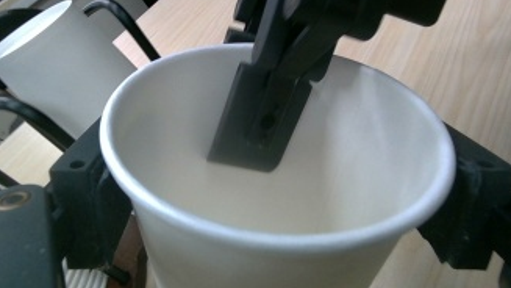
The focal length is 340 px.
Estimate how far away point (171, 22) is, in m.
0.529
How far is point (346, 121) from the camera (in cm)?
9.7
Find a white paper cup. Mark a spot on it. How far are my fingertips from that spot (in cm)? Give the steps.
Where the fingertips would meet: at (257, 124), depth ≈ 11.4 cm
White paper cup: at (297, 227), depth ≈ 11.7 cm
Ahead = object depth − fingertip depth = 11.7 − 11.4 = 0.3 cm
Right of the fingertips ≈ 1.4 cm
Down from the fingertips ≈ 3.6 cm
Total distance = √(ahead² + right² + down²) = √(0.3² + 1.4² + 3.6²) = 3.9 cm
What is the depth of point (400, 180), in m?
0.079
